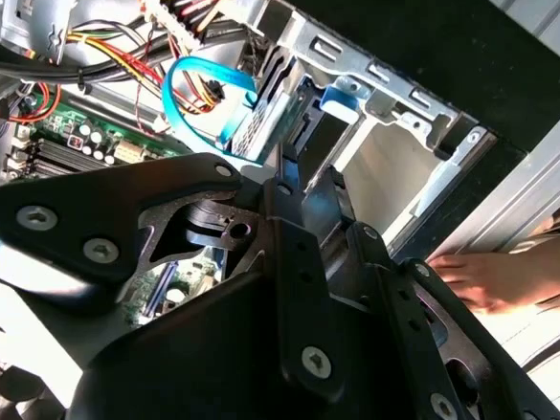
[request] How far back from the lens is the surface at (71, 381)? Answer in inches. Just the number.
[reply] 2.5
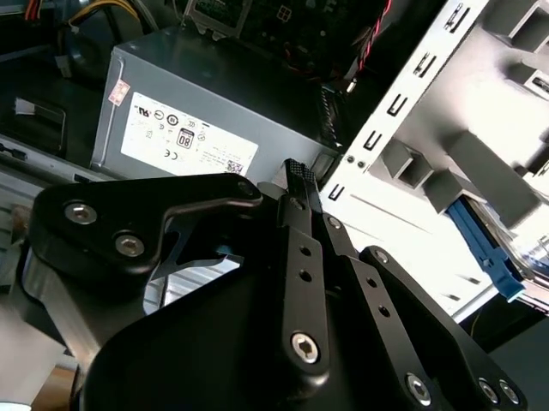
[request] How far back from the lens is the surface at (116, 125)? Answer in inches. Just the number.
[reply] 8.0
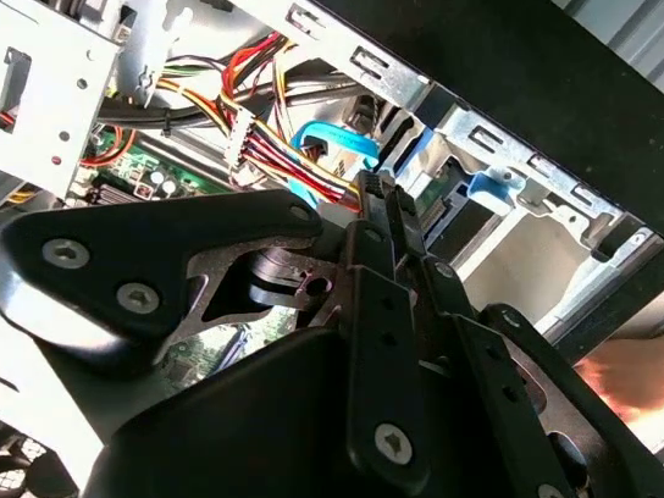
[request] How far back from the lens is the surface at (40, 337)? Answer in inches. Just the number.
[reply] 2.8
